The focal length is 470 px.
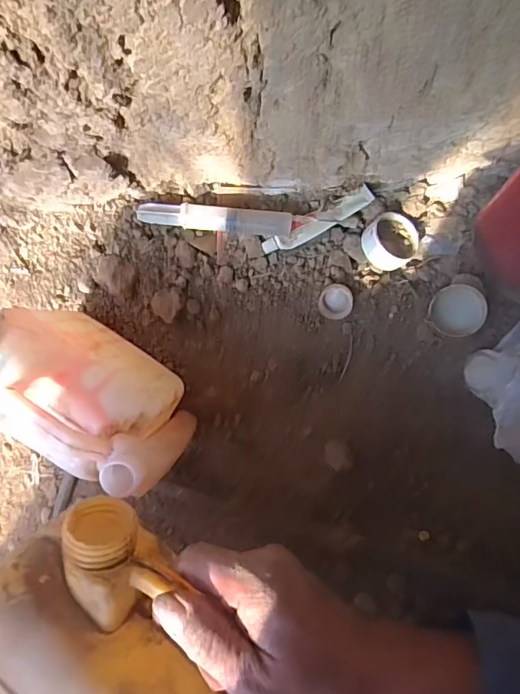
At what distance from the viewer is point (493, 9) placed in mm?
213

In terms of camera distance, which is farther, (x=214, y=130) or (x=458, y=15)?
(x=214, y=130)

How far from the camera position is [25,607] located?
0.246 meters

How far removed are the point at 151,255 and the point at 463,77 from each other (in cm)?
29.1

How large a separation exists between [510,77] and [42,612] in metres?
0.405

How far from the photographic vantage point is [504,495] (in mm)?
457

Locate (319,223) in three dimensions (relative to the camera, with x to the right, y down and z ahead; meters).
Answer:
(0.054, -0.111, 0.422)

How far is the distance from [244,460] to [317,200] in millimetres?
261

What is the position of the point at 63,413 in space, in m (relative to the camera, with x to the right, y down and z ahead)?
(-0.137, 0.046, 0.326)

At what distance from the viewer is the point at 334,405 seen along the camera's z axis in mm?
466

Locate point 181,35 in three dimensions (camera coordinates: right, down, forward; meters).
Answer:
(-0.036, -0.142, 0.212)

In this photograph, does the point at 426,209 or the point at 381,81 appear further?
the point at 426,209

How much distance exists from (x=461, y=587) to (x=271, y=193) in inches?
16.68

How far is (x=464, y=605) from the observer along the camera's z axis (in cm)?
45.5

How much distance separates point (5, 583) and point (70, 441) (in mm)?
83

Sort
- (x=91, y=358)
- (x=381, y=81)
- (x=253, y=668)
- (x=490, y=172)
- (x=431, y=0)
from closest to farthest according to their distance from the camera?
(x=431, y=0) → (x=253, y=668) → (x=381, y=81) → (x=91, y=358) → (x=490, y=172)

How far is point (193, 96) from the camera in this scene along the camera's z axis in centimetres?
26.6

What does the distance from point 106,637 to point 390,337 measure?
0.327m

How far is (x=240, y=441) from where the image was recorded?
468 mm

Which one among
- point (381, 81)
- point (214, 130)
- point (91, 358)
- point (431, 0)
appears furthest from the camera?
point (91, 358)

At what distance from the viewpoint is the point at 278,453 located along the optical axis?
18.37 inches

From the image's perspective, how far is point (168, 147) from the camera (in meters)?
0.330
